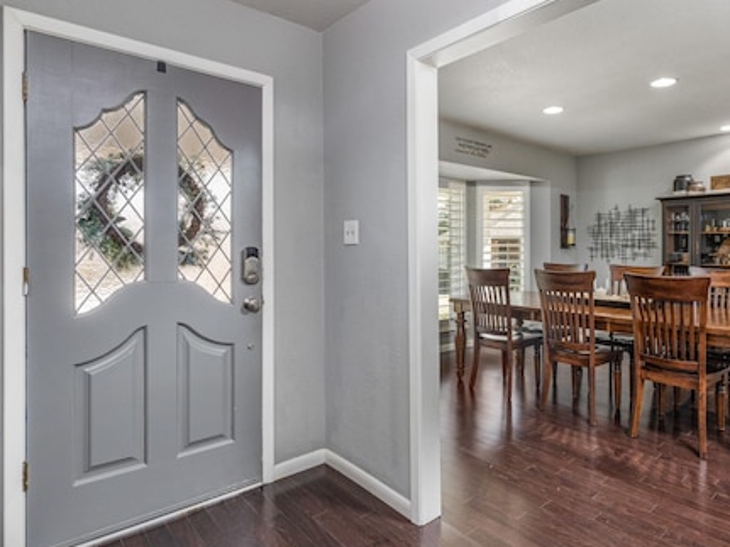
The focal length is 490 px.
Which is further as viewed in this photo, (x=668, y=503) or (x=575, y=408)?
(x=575, y=408)

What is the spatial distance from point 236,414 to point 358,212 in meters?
1.14

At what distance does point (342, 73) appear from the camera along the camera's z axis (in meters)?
2.52

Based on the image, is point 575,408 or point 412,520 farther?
point 575,408

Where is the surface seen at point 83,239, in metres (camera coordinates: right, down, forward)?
(-1.11, -0.14, 2.13)

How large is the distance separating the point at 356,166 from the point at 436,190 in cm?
49

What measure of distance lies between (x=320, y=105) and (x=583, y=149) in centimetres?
432

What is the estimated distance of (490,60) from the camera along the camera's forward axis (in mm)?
3070

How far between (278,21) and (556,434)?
2.87 m

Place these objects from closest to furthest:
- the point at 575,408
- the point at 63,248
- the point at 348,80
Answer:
the point at 63,248 < the point at 348,80 < the point at 575,408

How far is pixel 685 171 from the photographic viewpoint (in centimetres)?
518

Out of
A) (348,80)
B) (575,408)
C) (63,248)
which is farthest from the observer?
(575,408)

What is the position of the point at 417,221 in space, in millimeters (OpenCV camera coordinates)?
(235, -230, 2078)

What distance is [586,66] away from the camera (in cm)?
307

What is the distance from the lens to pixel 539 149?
5.62m

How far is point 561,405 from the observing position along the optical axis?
3481 mm

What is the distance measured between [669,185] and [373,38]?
15.5 feet

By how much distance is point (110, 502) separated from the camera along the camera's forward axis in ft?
7.28

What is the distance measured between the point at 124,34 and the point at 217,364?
1498mm

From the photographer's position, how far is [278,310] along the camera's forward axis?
2.60m

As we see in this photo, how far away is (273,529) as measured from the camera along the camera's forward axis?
218 cm

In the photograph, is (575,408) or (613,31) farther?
(575,408)

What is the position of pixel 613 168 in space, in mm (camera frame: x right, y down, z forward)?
(3228, -1361, 5846)
